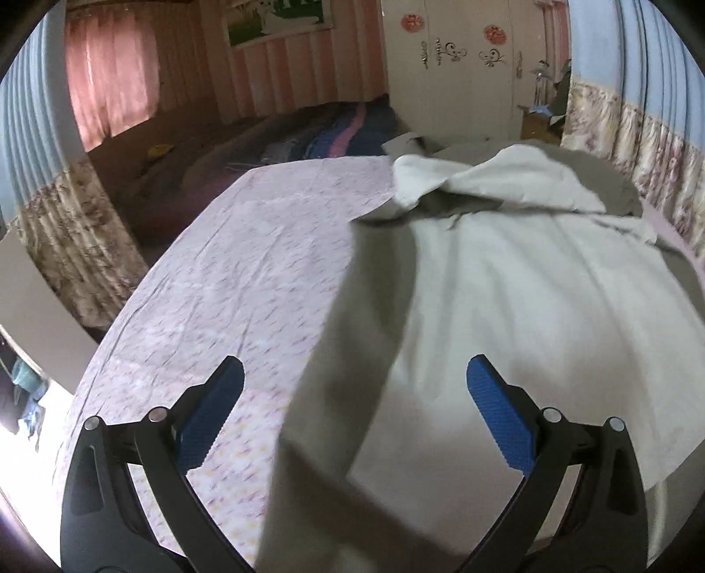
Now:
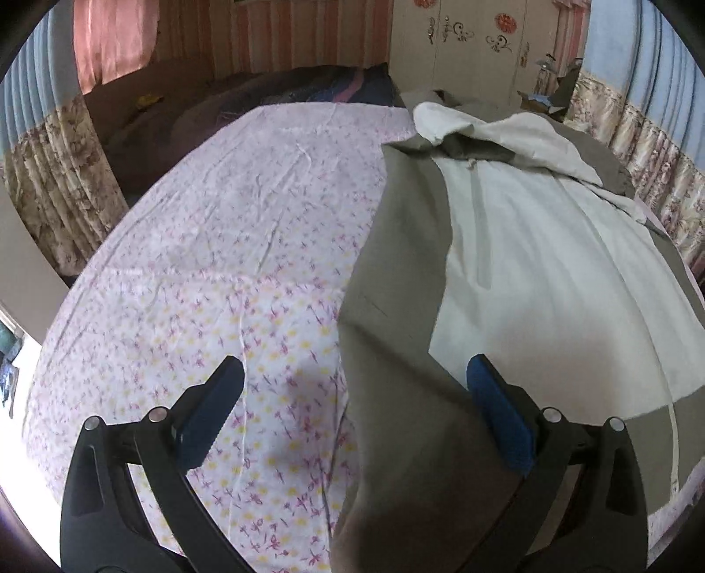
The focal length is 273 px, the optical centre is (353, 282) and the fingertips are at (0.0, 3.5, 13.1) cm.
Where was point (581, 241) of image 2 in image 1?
[575, 304]
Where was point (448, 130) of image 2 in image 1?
[422, 191]
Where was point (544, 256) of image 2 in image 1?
[519, 338]
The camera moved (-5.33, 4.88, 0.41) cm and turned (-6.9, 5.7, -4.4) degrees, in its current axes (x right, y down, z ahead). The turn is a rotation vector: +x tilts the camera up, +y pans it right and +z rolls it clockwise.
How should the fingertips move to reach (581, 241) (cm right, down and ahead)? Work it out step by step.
Same point in image 1: (575, 304)
Lens distortion: too large to triangulate
Estimated depth ≈ 19.4 cm
Right of the camera ≈ 22.3 cm
Down from the camera ≈ -4.0 cm
Offset = (right, down, depth) - fingertips = (22.3, -4.0, 19.4) - (0.0, 3.5, 13.1) = (22.3, -7.5, 6.3) cm
Between the fingers? no
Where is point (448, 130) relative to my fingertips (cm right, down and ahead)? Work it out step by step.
Same point in image 1: (422, 191)
Lens distortion: too large to triangulate
Estimated depth ≈ 25.9 cm
Right of the camera ≈ 10.8 cm
Down from the camera ≈ -17.1 cm
Offset = (right, down, depth) - fingertips = (10.8, -17.1, 25.9) - (0.0, 3.5, 13.1) = (10.8, -20.6, 12.8) cm
Between the fingers? no
